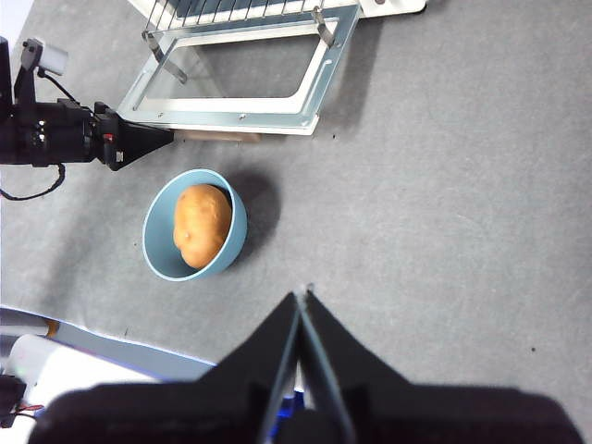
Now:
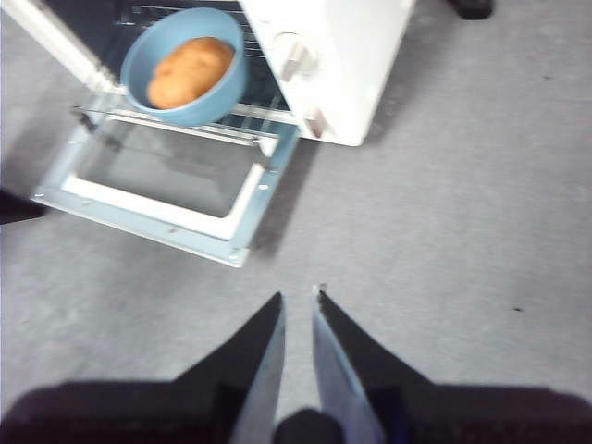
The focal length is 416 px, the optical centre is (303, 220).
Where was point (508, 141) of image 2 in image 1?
out of view
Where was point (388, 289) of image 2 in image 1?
[474, 143]
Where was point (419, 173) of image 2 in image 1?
[491, 25]
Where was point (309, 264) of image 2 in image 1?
[387, 138]
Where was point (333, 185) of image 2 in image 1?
[400, 60]
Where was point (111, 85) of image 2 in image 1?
[172, 17]
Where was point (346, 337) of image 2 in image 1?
on the gripper
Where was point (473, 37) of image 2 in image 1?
out of view
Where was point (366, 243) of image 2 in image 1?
[444, 106]
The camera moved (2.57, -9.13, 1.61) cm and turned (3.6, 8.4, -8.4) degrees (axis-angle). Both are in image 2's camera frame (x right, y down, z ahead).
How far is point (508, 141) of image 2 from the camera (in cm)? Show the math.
In image 1: out of view, so can't triangulate
Estimated depth: about 41.5 cm
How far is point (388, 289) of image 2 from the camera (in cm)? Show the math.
In image 1: (474, 143)
Lens distortion: small
Corrected for the turn = (474, 143) rotated by (-3.6, -8.4, 8.4) degrees = (412, 193)
Shift in y = 193 - 289 = -96 px
Pixels from centre = 193 - 220 = -27 px
Depth = (focal length * move down - pixels from centre * move ahead) / shift = (416 * (-9.13) - (-27) * 1.61) / (-96) = (-3798.08 - (-43.47)) / (-96) = -3754.61 / (-96) = 39.1 cm
